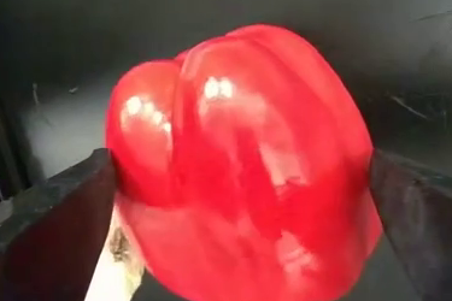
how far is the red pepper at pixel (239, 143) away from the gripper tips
18 mm
